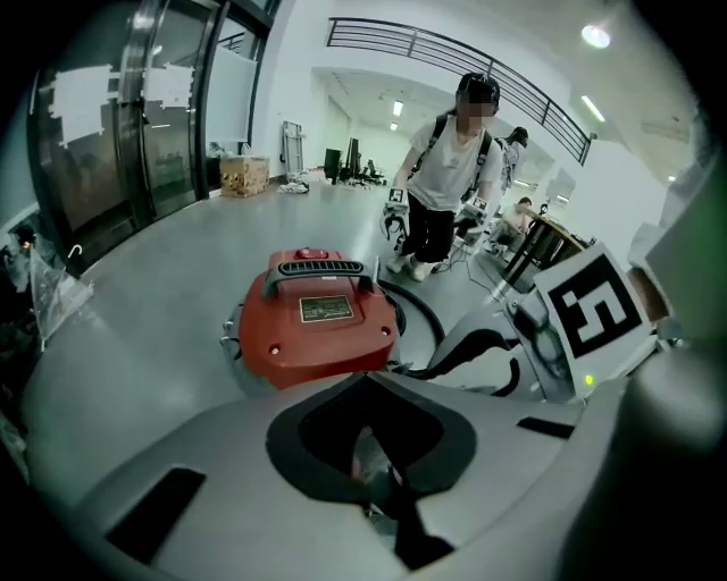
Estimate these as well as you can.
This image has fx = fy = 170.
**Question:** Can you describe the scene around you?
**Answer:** I'm in a bright indoor space with a smooth grey floor, white walls and a railed upper level. A red machine sits on the floor in front of me, and a person in a white top and dark trousers stands behind it, holding devices with black-and-white square markers. There are dark-framed glass doors on the left, and other people and a table further back on the right.

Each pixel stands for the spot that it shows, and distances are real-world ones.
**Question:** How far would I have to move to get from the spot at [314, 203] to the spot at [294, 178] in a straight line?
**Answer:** 116 cm

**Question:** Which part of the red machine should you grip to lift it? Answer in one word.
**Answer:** Handle

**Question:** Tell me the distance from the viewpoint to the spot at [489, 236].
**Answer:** 227 cm

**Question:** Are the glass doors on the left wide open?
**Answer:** No, they look closed.

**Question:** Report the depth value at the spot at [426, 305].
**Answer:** 92 cm

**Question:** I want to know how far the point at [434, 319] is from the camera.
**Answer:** 86 cm

